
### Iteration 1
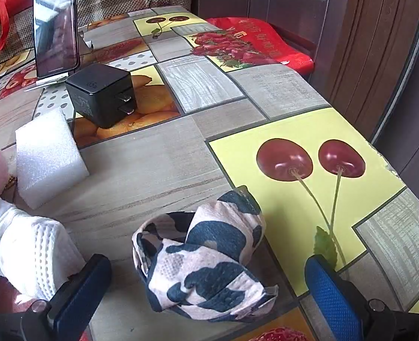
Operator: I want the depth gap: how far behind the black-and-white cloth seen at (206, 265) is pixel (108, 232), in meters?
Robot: About 0.050 meters
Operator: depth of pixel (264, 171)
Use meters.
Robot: About 0.146 meters

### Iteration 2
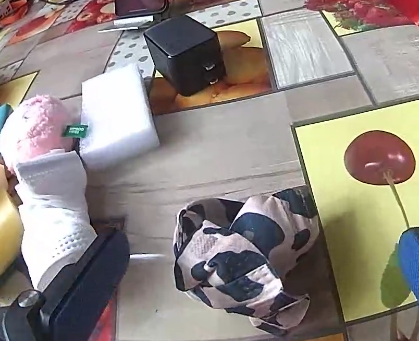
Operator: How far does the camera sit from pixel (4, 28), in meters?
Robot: About 0.537 meters
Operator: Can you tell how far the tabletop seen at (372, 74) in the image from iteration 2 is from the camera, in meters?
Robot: About 0.193 meters
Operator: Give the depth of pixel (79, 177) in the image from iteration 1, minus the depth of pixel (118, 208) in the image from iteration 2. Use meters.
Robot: -0.046 meters

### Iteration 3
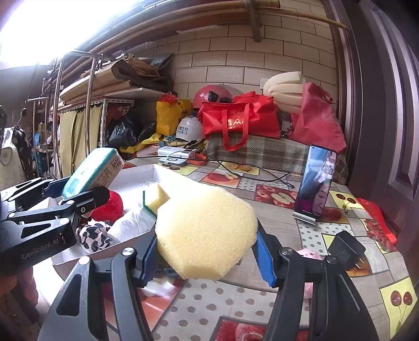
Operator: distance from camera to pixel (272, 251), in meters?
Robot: About 0.076 meters
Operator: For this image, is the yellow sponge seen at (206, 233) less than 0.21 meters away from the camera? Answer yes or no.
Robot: Yes
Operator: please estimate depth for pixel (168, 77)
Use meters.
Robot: About 1.036 meters
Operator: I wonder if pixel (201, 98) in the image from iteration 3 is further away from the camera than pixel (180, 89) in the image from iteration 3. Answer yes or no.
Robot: No
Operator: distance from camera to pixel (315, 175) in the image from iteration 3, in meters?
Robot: About 0.304 meters
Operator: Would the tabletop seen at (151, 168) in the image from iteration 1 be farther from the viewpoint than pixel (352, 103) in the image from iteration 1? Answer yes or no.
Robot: No
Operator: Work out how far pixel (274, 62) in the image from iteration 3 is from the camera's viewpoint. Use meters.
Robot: About 0.823 meters
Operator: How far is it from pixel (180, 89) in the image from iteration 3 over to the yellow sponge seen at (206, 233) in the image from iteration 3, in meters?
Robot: About 1.265 meters
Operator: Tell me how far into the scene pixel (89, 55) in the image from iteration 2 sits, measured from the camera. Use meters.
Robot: About 0.322 meters
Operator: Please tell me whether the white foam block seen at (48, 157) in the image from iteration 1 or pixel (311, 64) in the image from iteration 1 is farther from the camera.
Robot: Pixel (311, 64) in the image from iteration 1
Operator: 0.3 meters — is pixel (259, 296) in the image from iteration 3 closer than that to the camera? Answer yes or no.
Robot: Yes
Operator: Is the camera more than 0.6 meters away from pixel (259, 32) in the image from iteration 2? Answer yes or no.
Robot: No
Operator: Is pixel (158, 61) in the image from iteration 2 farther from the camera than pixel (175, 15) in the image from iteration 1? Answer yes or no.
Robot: No
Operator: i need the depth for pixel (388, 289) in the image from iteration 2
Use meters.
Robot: About 0.115 meters
